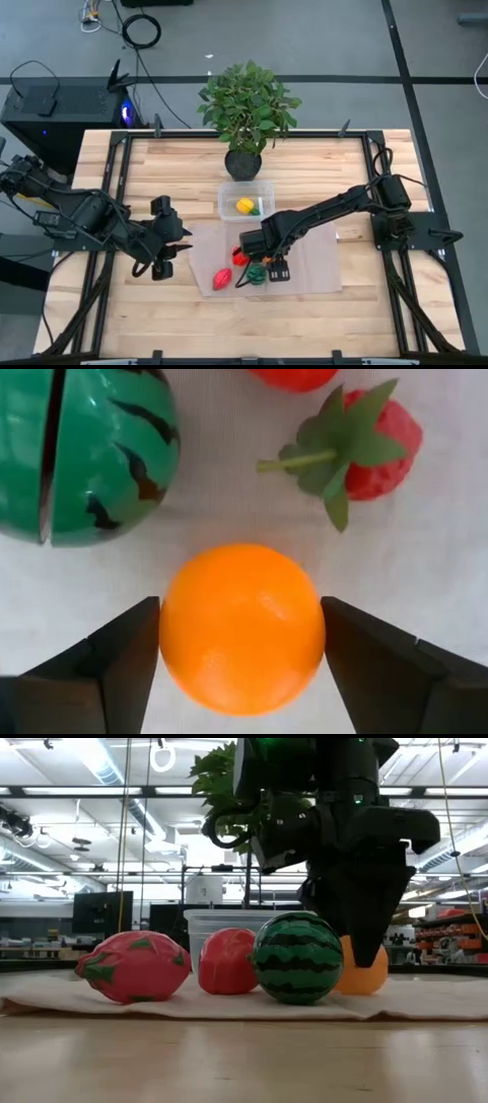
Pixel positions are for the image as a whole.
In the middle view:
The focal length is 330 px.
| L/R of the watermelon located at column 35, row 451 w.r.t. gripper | Left |
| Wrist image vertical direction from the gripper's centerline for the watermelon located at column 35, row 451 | Up |
